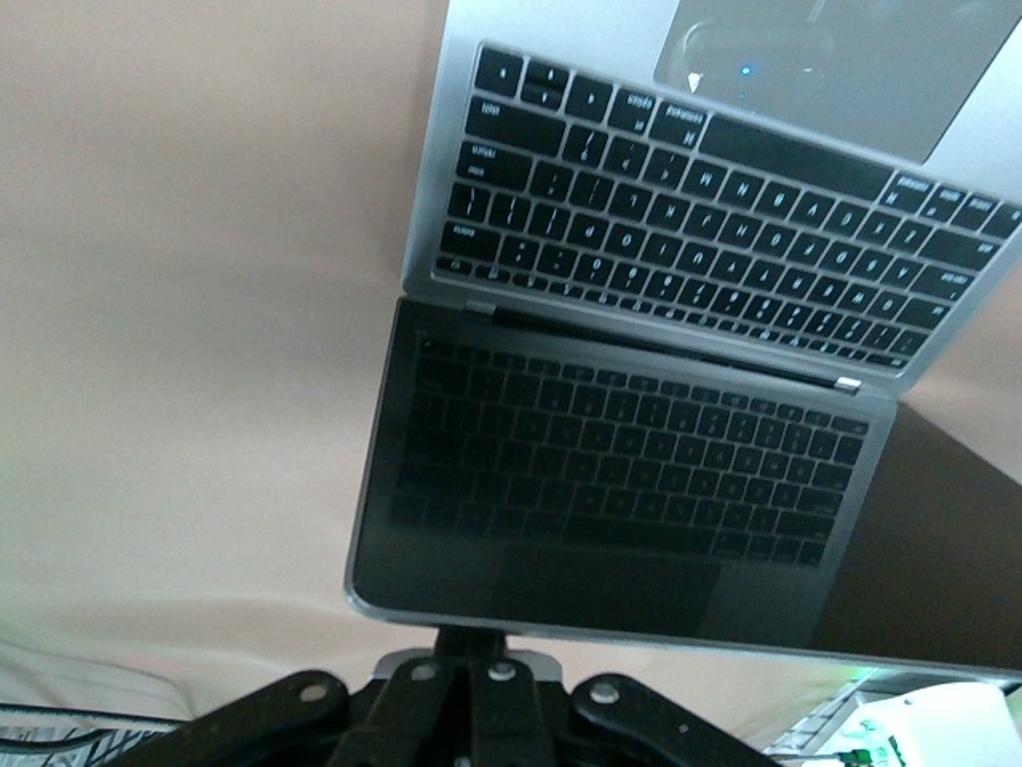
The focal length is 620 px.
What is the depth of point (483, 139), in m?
0.262
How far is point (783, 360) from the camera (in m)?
0.346
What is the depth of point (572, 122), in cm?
25.9
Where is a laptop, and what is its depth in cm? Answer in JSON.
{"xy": [693, 254], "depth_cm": 30.1}
